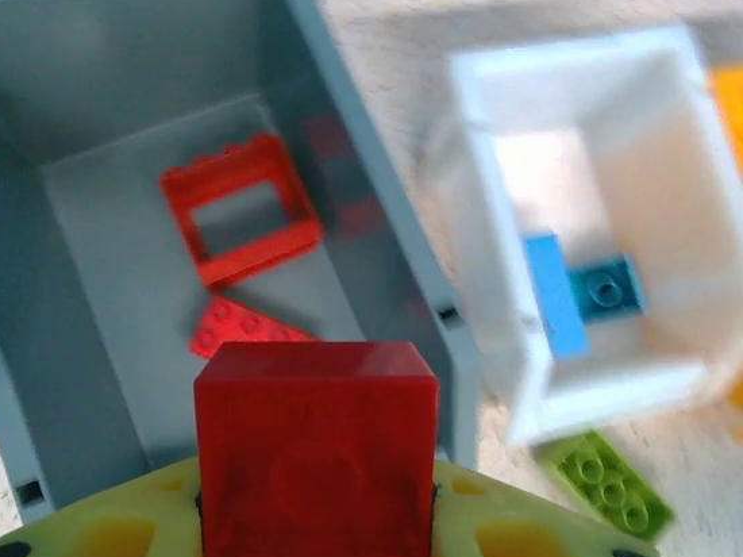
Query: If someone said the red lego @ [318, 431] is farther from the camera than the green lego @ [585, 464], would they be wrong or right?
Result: wrong
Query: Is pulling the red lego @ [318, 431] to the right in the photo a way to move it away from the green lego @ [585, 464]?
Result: no
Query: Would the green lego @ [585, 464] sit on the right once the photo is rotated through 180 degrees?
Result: no
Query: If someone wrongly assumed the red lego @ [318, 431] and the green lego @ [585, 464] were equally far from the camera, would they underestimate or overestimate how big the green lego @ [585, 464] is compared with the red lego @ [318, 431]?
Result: underestimate
